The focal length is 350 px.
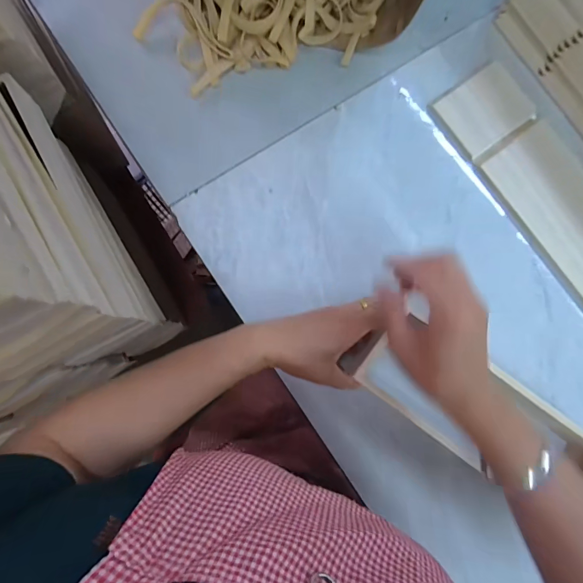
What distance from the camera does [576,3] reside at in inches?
15.97

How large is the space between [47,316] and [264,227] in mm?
260

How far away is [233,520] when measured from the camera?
0.209m

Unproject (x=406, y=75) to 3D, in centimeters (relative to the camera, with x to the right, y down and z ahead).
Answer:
(15.1, -28.4, 46.4)

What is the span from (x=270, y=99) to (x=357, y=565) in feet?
1.558

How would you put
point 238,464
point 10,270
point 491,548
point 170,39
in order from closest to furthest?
point 10,270 → point 238,464 → point 491,548 → point 170,39

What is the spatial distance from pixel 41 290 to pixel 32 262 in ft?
0.075

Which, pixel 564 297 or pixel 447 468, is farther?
pixel 564 297

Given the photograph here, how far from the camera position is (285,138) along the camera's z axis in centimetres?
44.7

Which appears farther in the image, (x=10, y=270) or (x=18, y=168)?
(x=18, y=168)

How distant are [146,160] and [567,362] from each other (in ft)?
1.894

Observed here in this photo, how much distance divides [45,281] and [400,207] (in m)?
0.387

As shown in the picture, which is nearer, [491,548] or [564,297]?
[491,548]

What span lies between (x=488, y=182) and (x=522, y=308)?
0.168 metres

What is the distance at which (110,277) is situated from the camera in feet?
1.134

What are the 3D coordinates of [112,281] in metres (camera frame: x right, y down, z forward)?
(-0.175, -0.010, 0.346)

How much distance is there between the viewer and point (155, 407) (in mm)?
315

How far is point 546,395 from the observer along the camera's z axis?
443 millimetres

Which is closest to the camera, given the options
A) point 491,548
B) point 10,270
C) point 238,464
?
point 10,270

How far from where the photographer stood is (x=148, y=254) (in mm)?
626

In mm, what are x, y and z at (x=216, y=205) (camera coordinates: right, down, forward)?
(-91, -105, 433)

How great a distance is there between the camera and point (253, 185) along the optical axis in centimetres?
44.0

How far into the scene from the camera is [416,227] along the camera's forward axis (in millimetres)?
451
